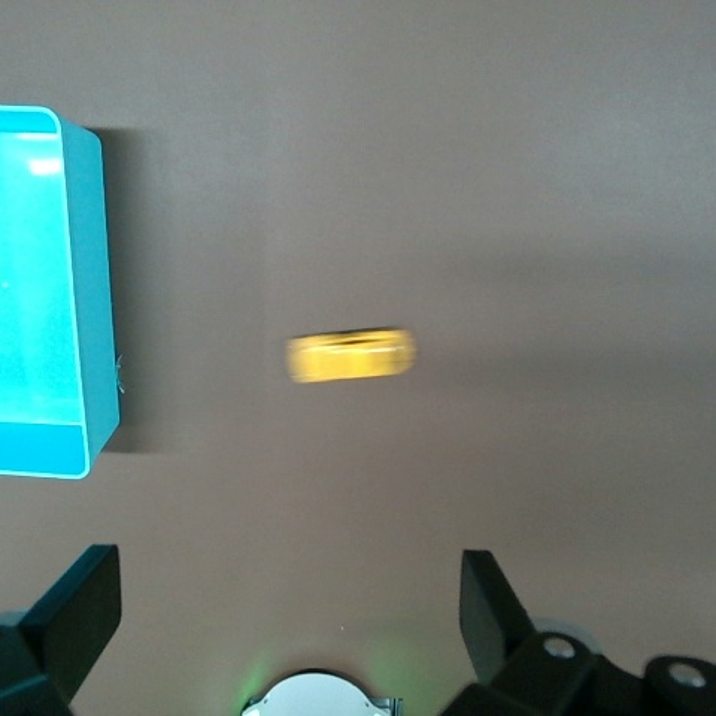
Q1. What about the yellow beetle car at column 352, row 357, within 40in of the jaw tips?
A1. yes

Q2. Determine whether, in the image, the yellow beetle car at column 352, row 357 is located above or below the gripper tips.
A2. above

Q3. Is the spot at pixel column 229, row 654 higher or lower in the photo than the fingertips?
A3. lower

